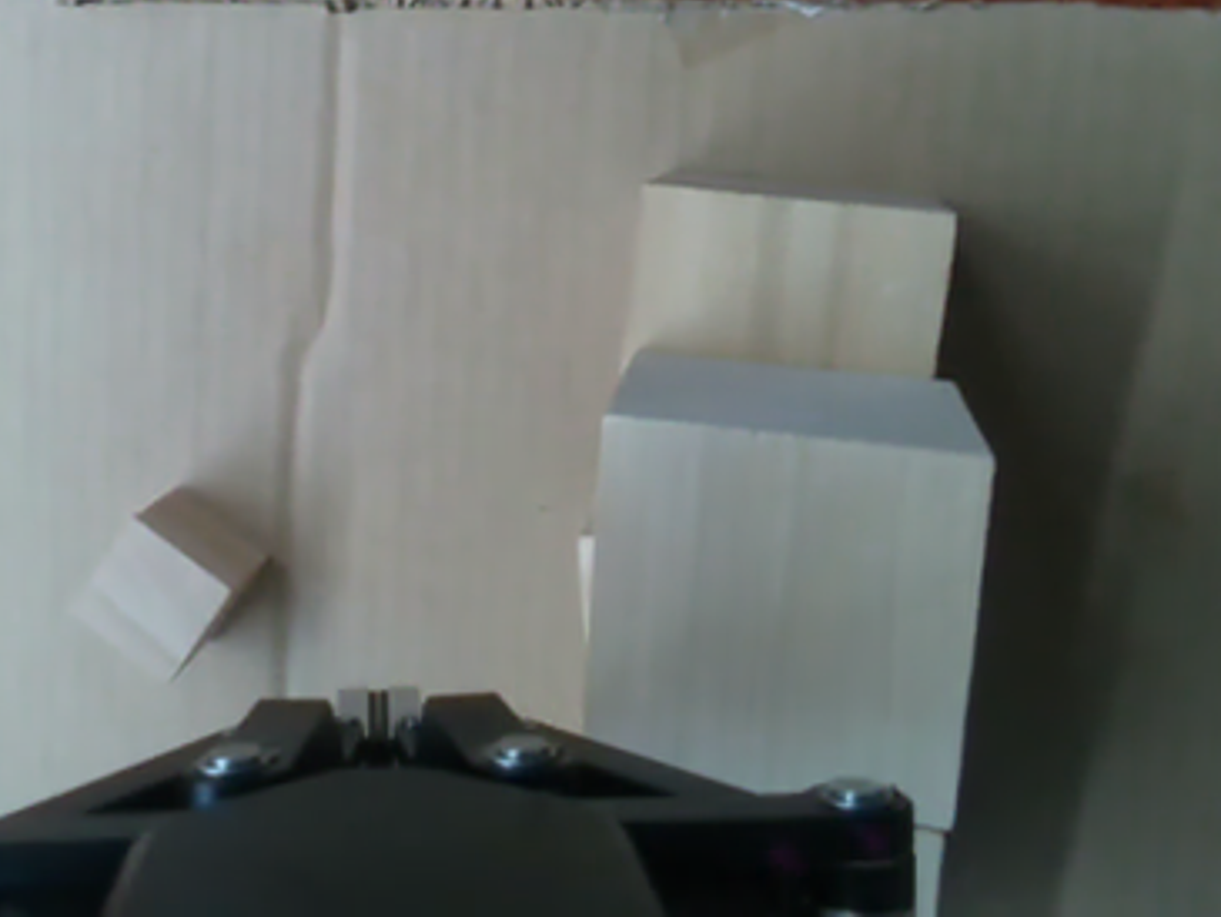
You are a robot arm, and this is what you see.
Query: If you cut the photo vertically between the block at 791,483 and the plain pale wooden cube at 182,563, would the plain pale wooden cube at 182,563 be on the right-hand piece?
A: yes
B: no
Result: B
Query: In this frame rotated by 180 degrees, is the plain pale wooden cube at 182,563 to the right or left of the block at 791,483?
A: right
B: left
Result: A
